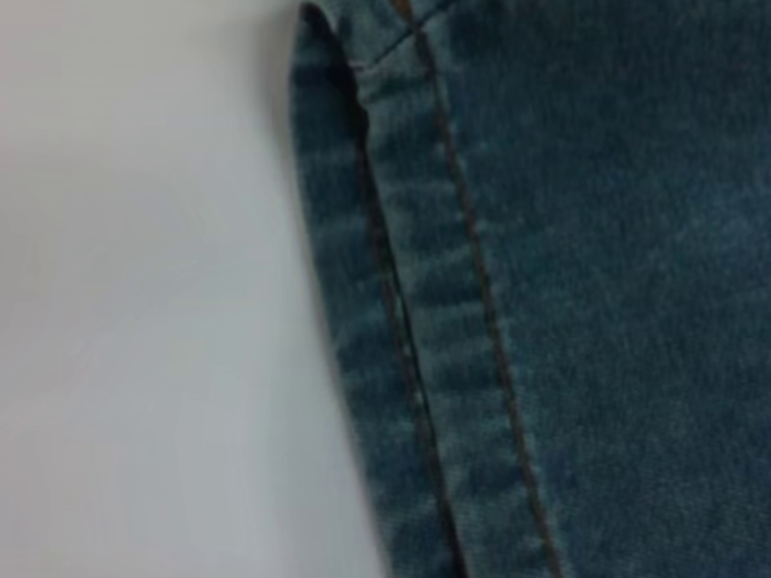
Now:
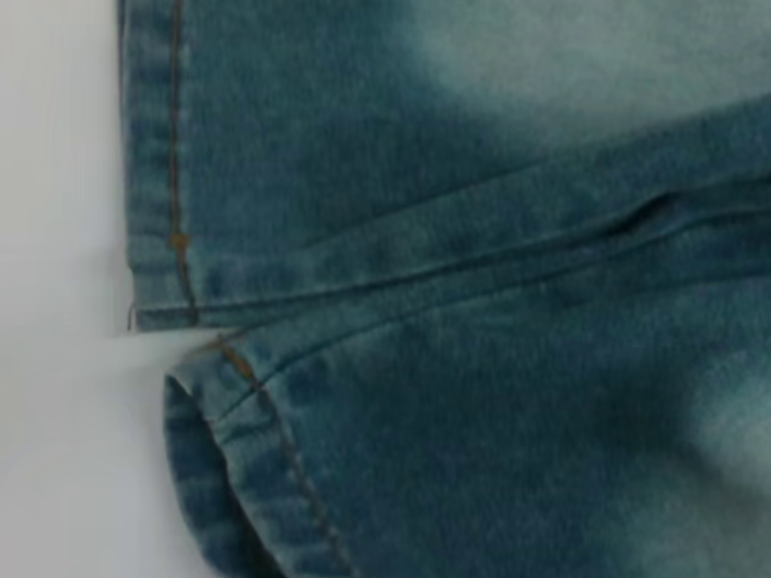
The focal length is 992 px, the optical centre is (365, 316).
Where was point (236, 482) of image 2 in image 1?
[374, 150]
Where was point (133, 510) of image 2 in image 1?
[242, 182]
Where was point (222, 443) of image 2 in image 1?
[367, 100]
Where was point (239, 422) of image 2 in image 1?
[392, 71]
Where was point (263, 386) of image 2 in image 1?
[423, 27]
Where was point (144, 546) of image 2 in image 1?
[255, 225]
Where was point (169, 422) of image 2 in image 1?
[296, 72]
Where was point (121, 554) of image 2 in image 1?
[227, 232]
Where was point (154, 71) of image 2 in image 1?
out of view
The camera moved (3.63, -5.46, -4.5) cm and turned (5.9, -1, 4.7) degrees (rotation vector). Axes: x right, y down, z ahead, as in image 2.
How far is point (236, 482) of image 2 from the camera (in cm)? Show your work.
Match in image 1: (374, 150)
Lens distortion: small
Without the rotation = (374, 150) rotated by (-5.9, 1, -4.7) degrees = (382, 253)
Parallax in y = 253 - 482 = -229 px
Pixels from centre = 253 - 316 = -63 px
Depth = (focal length * move down - pixels from centre * move ahead) / parallax = (992 * (-5.46) - (-63) * (-4.5)) / (-229) = (-5416.32 - 283.5) / (-229) = -5699.82 / (-229) = 24.9 cm
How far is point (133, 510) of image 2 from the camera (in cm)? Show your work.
Match in image 1: (242, 182)
Lens distortion: small
Without the rotation = (242, 182) rotated by (-5.9, 1, -4.7) degrees = (254, 295)
Parallax in y = 295 - 510 = -215 px
Pixels from centre = 295 - 316 = -21 px
Depth = (focal length * move down - pixels from centre * move ahead) / parallax = (992 * (-5.46) - (-21) * (-4.5)) / (-215) = (-5416.32 - 94.5) / (-215) = -5510.82 / (-215) = 25.6 cm
